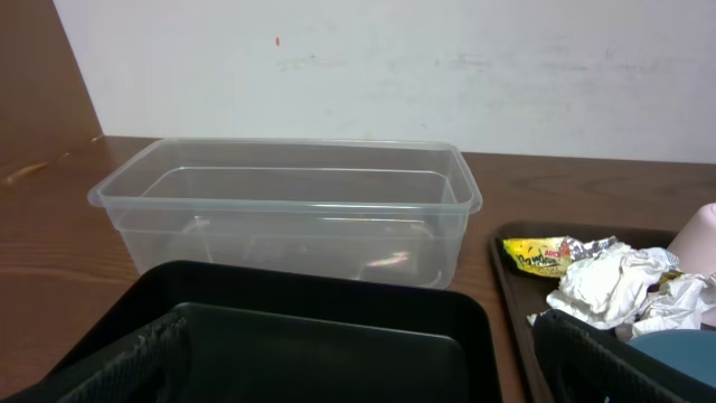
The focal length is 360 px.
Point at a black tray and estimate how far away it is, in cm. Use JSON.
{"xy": [302, 337], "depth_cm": 28.6}
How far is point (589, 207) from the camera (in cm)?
45.8
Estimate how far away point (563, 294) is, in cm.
29.2
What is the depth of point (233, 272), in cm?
29.7
